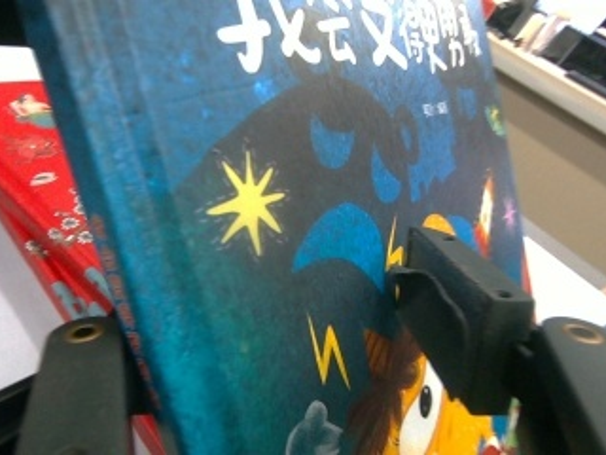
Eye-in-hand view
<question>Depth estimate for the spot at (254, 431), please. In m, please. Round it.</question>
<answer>0.07 metres</answer>
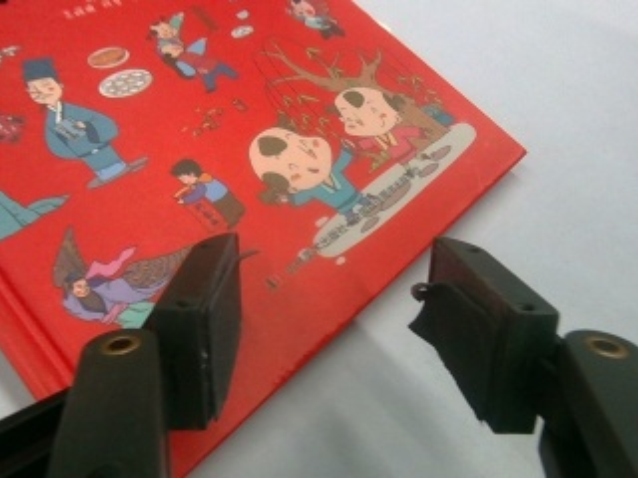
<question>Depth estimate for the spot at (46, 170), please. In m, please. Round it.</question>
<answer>0.11 metres</answer>
